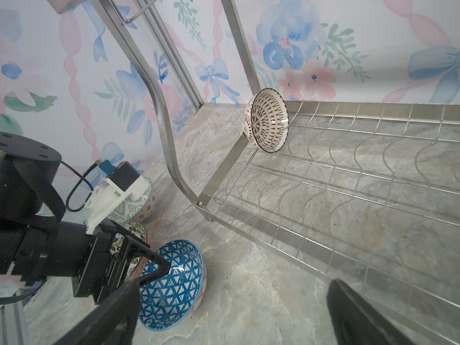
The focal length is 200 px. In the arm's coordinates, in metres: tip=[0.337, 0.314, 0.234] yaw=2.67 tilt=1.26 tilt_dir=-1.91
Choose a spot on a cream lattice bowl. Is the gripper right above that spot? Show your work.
Cream lattice bowl: at (266, 124)
Going straight down, the gripper lands at: (296, 344)
Error right in the image ≈ 0.020 m (as if seen from straight overhead; perspective puts the point's pixel left of the landing spot)
Error up in the image ≈ 0.348 m
Image right, in the arm's axes = (cos(yaw), sin(yaw)) = (cos(2.67), sin(2.67)) = (-0.891, 0.454)
Image up, in the arm's axes = (-sin(yaw), cos(yaw)) = (-0.454, -0.891)
Move = error right * image right + error up * image up = 0.020 * (-0.891, 0.454) + 0.348 * (-0.454, -0.891) = (-0.176, -0.301) m
Goal = tip + move = (0.337, 0.314) + (-0.176, -0.301) = (0.161, 0.013) m
Length of the move = sqrt((-0.176)^2 + (-0.301)^2) = 0.349 m
Lined up (within 0.02 m)? 0.349 >= 0.02, so no
